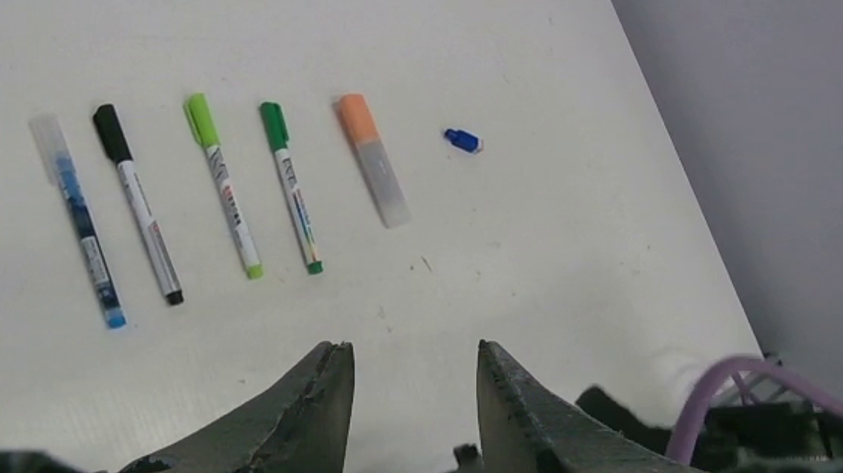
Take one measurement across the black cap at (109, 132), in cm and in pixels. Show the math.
Actual size: about 4.0 cm
Endpoints: (100, 106), (120, 161)
Size in pixels = sqrt((120 - 100)^2 + (161 - 106)^2) = 59 px
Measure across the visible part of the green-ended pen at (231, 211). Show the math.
Actual size: about 14.1 cm
Endpoints: (192, 95), (254, 279)
Size in pixels = sqrt((254 - 192)^2 + (279 - 95)^2) = 194 px
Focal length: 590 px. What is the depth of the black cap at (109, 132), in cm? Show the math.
Depth = focal length * actual size / size in pixels = 590 * 4.0 / 59 = 40.0 cm
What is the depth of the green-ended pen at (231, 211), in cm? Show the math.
Depth = focal length * actual size / size in pixels = 590 * 14.1 / 194 = 42.9 cm
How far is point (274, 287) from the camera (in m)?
0.422
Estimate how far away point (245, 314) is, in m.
0.405
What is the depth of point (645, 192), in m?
0.730
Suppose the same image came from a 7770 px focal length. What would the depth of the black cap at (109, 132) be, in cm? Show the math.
Depth = focal length * actual size / size in pixels = 7770 * 4.0 / 59 = 526.8 cm
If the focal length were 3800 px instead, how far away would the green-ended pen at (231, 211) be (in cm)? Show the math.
Depth = focal length * actual size / size in pixels = 3800 * 14.1 / 194 = 276.2 cm
